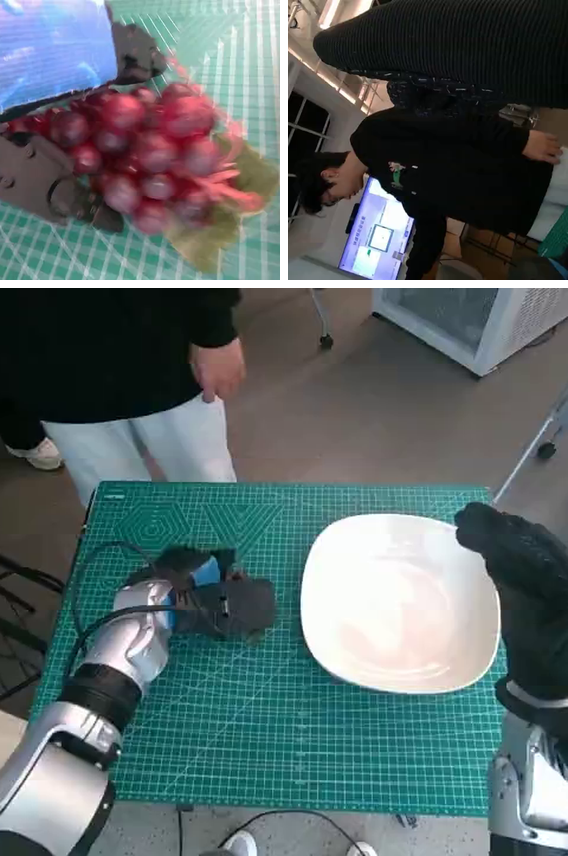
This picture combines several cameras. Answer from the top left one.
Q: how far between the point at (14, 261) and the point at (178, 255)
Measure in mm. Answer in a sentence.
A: The Euclidean distance from the point at (14, 261) to the point at (178, 255) measures 90 mm.
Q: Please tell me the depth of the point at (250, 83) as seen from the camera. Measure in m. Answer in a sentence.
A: The z-distance from the camera to the point at (250, 83) is 0.162 m.
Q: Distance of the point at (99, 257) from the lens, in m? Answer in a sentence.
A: The range from the camera to the point at (99, 257) is 0.117 m.
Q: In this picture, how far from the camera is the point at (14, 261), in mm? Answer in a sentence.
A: The z-distance from the camera to the point at (14, 261) is 122 mm.
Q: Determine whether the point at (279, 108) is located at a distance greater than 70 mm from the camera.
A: Yes
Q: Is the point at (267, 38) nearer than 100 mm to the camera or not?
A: No
